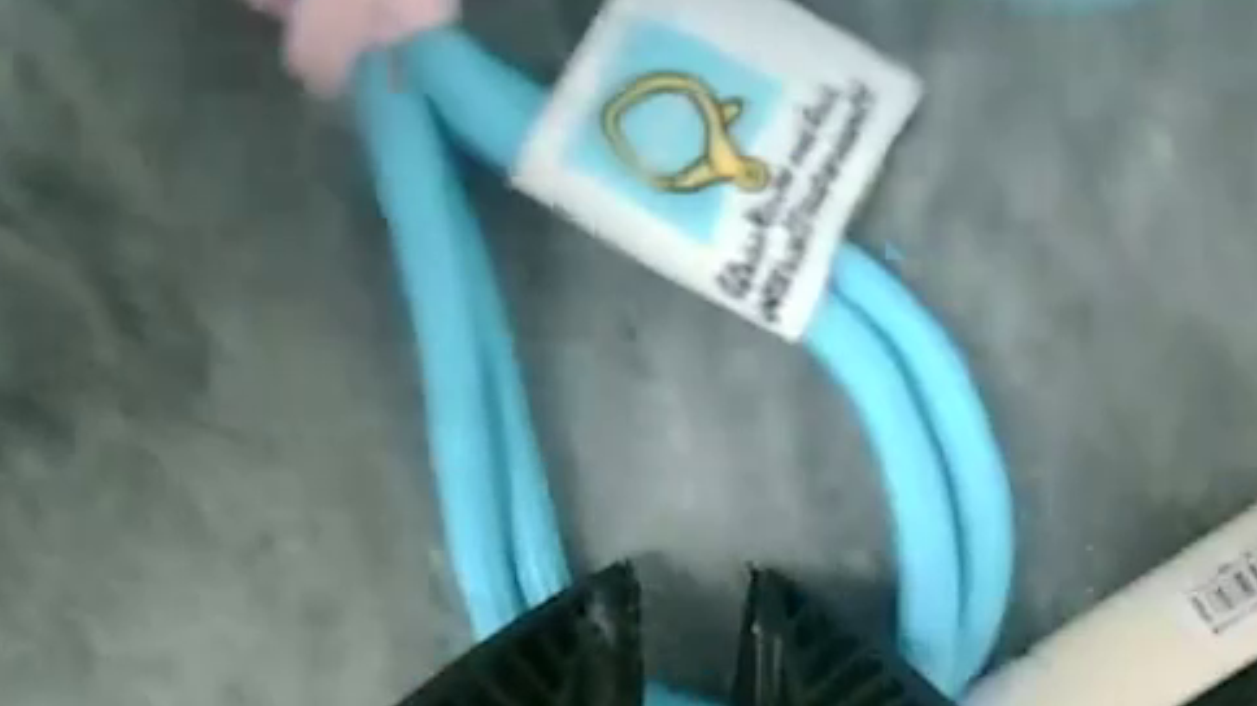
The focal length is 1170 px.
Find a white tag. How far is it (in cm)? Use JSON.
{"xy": [715, 128], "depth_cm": 10.8}
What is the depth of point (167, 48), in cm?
10.5
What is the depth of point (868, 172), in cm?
11.0
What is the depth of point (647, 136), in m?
0.107
